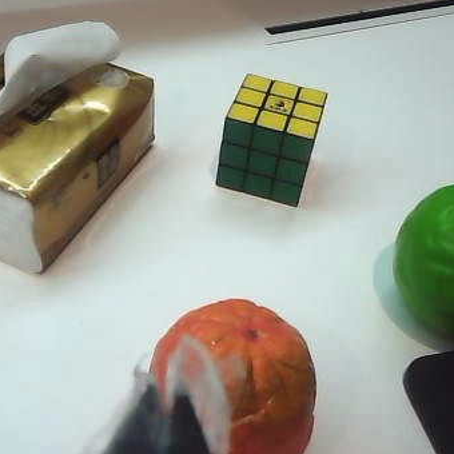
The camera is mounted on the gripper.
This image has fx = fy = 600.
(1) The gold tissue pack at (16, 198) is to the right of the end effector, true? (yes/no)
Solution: No.
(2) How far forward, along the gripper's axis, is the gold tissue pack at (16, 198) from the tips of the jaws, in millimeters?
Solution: About 195 mm.
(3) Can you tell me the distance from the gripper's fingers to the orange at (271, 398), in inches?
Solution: About 5.7 in.
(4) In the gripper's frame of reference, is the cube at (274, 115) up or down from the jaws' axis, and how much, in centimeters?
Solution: Down by 7.5 cm.
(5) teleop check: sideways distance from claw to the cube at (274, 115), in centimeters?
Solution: Right by 3.9 cm.
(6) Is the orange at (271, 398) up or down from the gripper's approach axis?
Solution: Down.
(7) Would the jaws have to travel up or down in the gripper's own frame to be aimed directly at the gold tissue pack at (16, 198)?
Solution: Down.
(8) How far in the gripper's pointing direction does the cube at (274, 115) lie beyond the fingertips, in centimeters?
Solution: About 28.4 cm.
